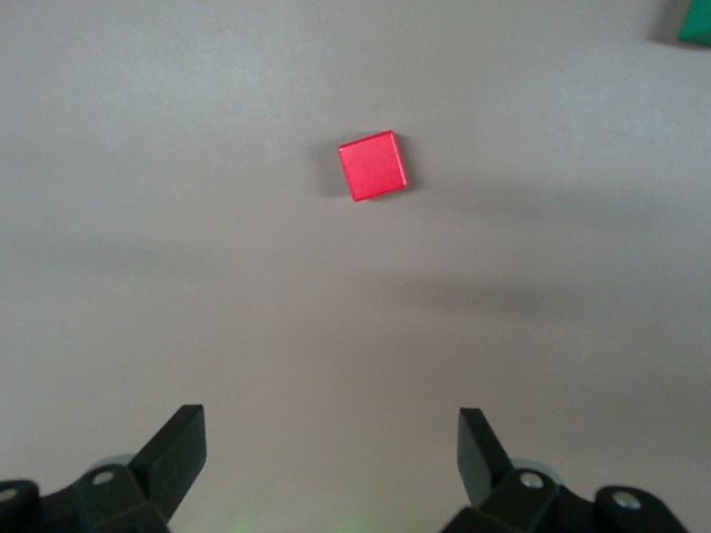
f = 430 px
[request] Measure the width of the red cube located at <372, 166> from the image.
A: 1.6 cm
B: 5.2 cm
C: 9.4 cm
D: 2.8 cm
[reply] B: 5.2 cm
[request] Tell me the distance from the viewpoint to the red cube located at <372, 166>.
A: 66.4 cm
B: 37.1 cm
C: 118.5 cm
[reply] B: 37.1 cm
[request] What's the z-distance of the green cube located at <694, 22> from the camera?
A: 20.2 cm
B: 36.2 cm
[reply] B: 36.2 cm
